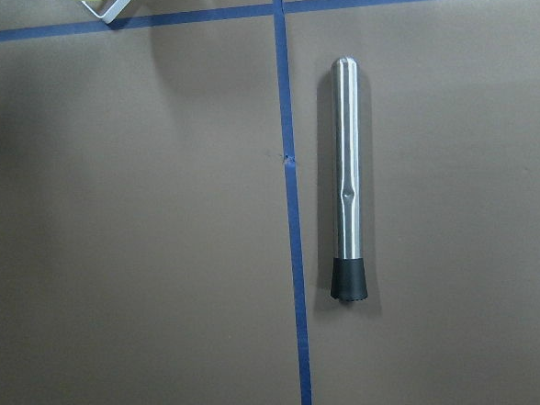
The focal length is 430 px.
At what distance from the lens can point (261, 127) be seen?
38.3cm

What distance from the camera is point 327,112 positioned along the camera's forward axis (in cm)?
38.0

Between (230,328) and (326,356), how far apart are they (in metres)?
0.092

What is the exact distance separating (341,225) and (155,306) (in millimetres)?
185

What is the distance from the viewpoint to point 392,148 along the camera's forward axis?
0.380m

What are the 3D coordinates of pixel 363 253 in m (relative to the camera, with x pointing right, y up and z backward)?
(0.084, -0.046, -0.385)

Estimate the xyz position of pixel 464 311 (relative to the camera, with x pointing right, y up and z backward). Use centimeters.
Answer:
(17.4, -9.8, -38.5)

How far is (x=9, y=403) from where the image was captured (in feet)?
1.322

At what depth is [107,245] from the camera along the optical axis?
39.2cm

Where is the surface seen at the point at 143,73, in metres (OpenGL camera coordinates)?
(-0.114, 0.116, -0.383)

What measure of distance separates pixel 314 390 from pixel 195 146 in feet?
0.817

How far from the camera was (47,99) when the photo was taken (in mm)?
387

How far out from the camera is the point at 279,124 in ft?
1.253

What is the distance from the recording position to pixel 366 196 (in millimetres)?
383

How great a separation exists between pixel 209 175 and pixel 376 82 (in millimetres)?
170

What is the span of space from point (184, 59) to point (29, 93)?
145 mm

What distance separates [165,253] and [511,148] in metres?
0.322

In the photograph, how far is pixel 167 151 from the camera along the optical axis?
38.6cm

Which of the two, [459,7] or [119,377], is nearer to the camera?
[459,7]
